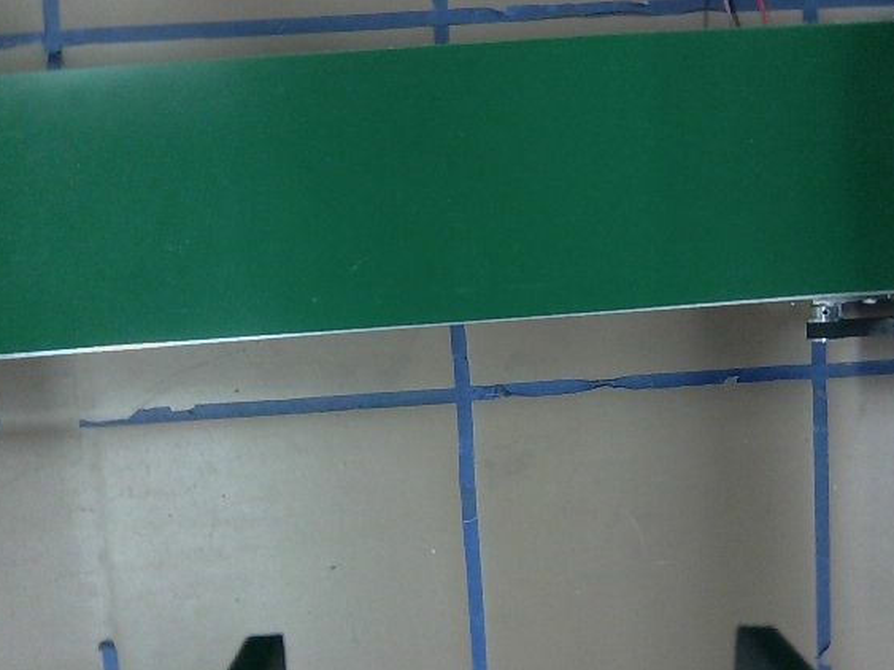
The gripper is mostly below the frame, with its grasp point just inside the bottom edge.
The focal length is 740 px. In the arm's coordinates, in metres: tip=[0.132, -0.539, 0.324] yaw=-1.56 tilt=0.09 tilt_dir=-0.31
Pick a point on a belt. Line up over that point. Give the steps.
Belt: at (416, 189)
Spot straight below the gripper: (456, 455)
Gap right in the image ≈ -0.021 m
Gap up in the image ≈ 0.155 m
Image right, in the arm's axes = (cos(yaw), sin(yaw)) = (cos(-1.56), sin(-1.56)) = (0.011, -1.000)
Image up, in the arm's axes = (-sin(yaw), cos(yaw)) = (1.000, 0.011)
Move = gap right × image right + gap up × image up = -0.021 × (0.011, -1.000) + 0.155 × (1.000, 0.011) = (0.155, 0.023) m
Goal = tip + move = (0.132, -0.539) + (0.155, 0.023) = (0.287, -0.516) m
Length of the move = √(0.155² + 0.023²) = 0.157 m
Lined up already (within 0.02 m)? 0.157 ≥ 0.02, so no
